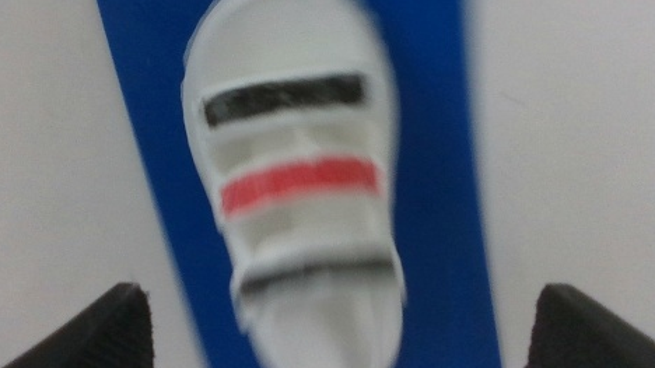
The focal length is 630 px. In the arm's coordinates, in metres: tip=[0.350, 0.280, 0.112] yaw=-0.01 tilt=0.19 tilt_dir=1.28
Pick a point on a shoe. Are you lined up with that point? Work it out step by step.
Shoe: at (297, 209)
Going straight down, the gripper lands at: (322, 241)
Offset right in the picture ≈ -0.007 m
Offset up in the picture ≈ 0.008 m
Picture right, in the arm's axes = (cos(yaw), sin(yaw)) = (cos(-0.01), sin(-0.01)) = (1.000, -0.010)
Picture up, in the arm's axes = (-sin(yaw), cos(yaw)) = (0.010, 1.000)
Move = offset right · picture right + offset up · picture up = -0.007 · (1.000, -0.010) + 0.008 · (0.010, 1.000) = (-0.007, 0.008) m
New position = tip + move = (0.350, 0.280) + (-0.007, 0.008) = (0.343, 0.288) m
Length of the move = √((-0.007)² + 0.008²) = 0.011 m
Lined up (within 0.02 m)? 0.011 < 0.02, so yes
